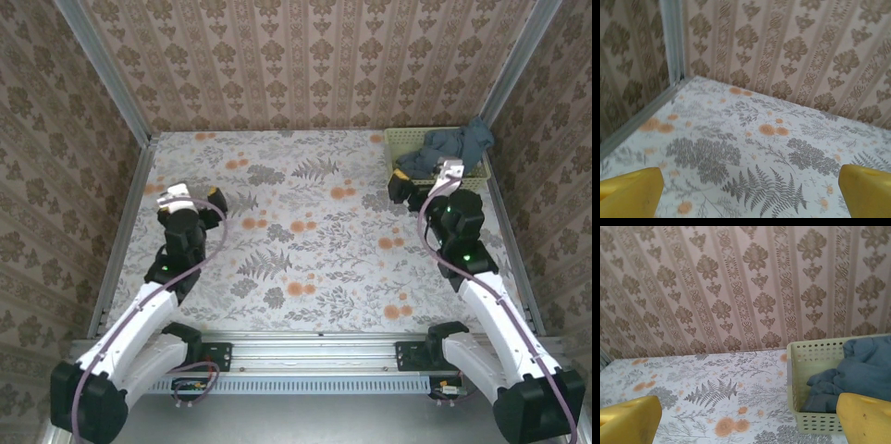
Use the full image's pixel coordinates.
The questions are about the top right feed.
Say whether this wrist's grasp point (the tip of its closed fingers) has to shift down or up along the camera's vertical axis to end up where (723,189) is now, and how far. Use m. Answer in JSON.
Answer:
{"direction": "down", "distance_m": 0.111}

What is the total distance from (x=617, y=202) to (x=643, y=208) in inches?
0.72

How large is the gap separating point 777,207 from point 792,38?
0.406 meters

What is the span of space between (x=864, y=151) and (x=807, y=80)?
244 mm

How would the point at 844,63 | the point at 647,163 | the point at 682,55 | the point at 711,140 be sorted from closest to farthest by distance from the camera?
the point at 647,163 < the point at 711,140 < the point at 844,63 < the point at 682,55

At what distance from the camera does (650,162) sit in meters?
0.333

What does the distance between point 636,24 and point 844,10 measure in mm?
488

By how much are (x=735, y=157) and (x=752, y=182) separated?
2.50 inches

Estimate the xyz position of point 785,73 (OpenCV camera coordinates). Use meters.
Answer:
(0.116, -0.108, 0.539)

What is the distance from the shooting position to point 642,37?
0.437 metres

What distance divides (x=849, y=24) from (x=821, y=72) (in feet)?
0.448

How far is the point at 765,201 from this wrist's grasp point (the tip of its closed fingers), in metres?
0.256

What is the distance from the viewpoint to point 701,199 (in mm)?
298

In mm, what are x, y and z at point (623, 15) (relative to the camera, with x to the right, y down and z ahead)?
(-260, -198, 368)

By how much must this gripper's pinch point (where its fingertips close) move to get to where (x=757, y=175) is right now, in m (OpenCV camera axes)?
(0.019, 0.096, 0.256)

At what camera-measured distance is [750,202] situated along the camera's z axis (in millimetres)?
307

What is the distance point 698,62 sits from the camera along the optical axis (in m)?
0.589

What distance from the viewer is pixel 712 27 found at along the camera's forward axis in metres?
0.511

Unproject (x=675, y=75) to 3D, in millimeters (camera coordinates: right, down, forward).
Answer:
(-244, -115, 601)

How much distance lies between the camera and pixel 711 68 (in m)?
0.590

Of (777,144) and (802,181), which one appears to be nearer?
(802,181)

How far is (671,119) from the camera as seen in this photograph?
42.7 cm

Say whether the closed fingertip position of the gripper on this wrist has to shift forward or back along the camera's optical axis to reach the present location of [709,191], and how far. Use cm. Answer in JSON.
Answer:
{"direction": "forward", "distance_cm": 21.6}

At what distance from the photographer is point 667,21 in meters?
0.493

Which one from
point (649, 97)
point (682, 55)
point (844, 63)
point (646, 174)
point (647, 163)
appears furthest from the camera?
point (682, 55)

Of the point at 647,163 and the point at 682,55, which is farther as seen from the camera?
the point at 682,55
